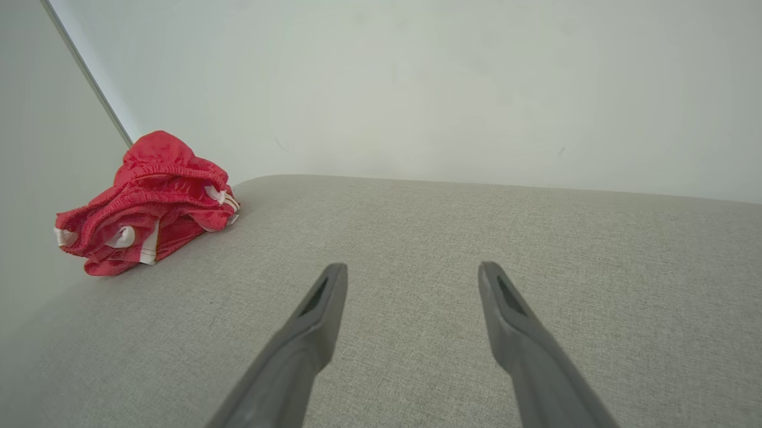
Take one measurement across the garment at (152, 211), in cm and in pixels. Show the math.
Actual span ≈ 19.3 cm
Edges: (87, 271), (208, 160)
Span in pixels = √((208 - 87)² + (271 - 160)²) = 164 px
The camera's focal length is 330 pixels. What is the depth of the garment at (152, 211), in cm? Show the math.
Distance from the camera = focal length × actual span / span in pixels = 330 × 19.3 / 164 = 38.8 cm
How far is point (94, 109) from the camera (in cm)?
77.3
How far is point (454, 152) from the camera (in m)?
0.552
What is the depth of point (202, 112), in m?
0.740
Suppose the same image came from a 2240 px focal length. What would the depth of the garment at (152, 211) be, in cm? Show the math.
Distance from the camera = focal length × actual span / span in pixels = 2240 × 19.3 / 164 = 263.6 cm
